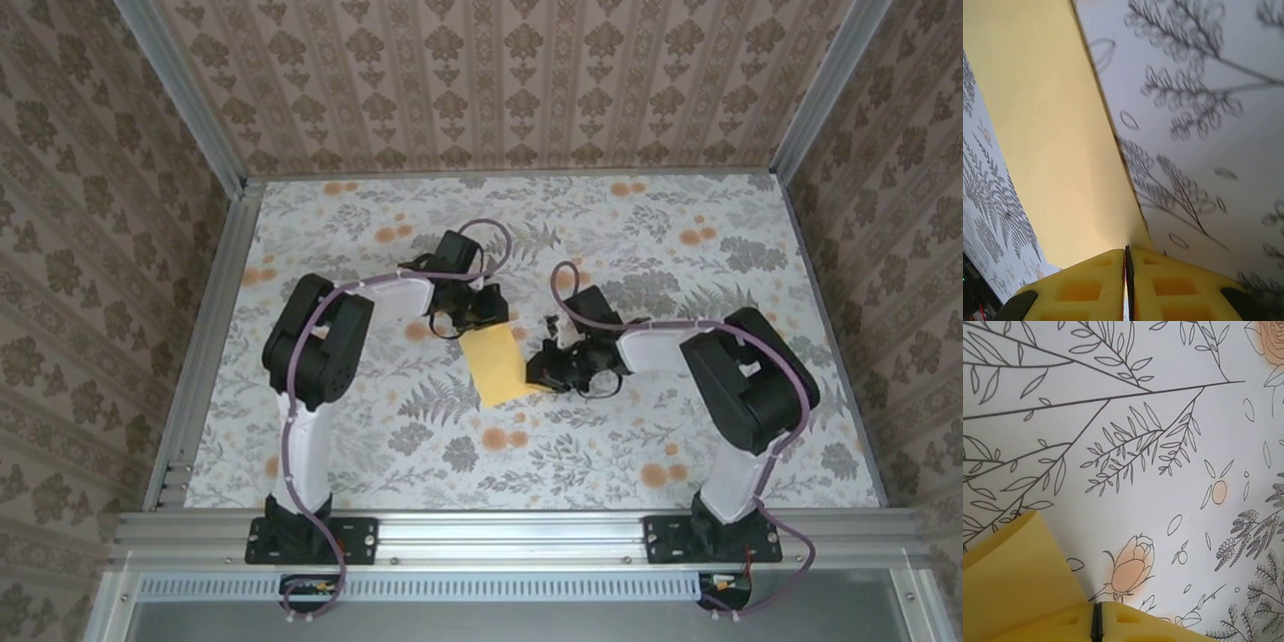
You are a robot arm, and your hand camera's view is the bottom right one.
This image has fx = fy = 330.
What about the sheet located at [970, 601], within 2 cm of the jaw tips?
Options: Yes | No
No
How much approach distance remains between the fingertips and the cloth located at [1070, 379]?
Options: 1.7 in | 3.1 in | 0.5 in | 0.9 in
0.5 in
